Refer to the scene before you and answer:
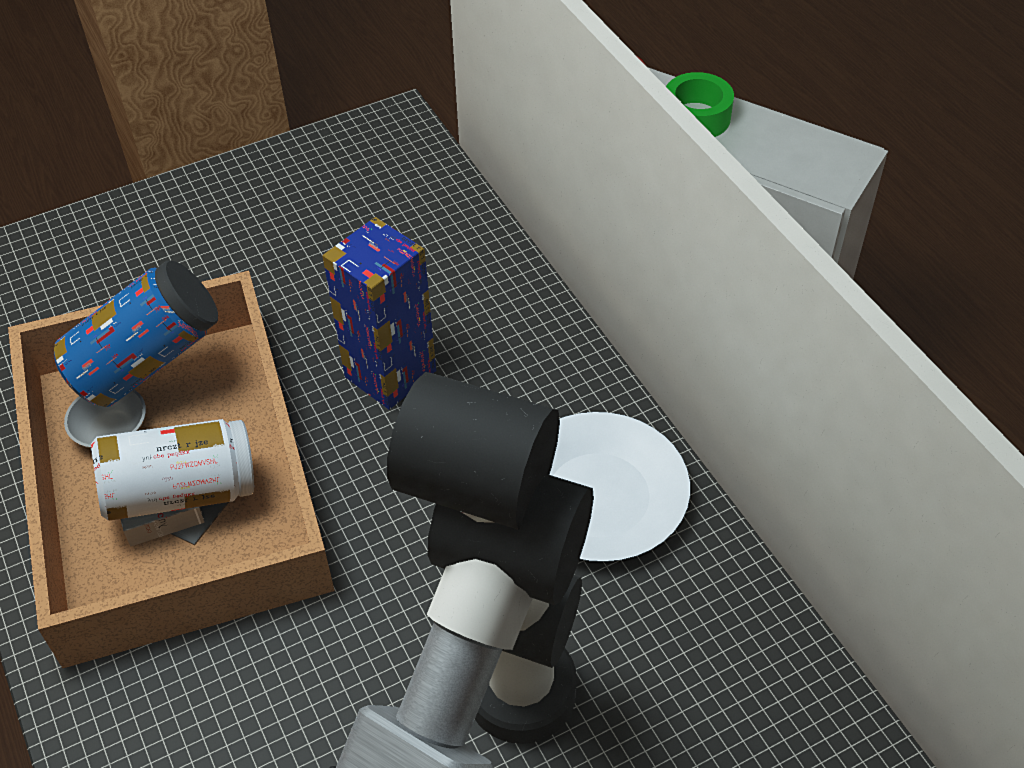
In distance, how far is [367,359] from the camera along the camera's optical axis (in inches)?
52.76

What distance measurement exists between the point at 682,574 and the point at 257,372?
0.52 metres

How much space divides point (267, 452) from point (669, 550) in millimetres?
430

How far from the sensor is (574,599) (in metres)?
1.04

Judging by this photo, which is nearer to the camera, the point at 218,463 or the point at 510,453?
the point at 510,453

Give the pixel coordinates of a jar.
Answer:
[172,468]

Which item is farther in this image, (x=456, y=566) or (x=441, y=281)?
(x=441, y=281)

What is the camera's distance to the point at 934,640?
3.831 ft

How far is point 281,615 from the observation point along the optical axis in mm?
1225

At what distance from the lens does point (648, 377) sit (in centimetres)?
154.5

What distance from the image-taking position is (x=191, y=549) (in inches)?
50.00

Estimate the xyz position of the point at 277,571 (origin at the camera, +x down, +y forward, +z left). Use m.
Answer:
(0.174, 1.185, 0.217)

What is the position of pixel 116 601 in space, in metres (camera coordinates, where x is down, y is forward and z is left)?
(0.196, 1.152, 0.356)

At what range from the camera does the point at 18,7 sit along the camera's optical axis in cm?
344.8

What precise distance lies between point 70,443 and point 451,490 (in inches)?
29.32

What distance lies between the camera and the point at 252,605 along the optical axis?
3.986 ft

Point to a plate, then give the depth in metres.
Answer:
[623,482], 1.311 metres

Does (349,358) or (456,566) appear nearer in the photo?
(456,566)

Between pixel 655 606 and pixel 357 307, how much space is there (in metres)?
0.41
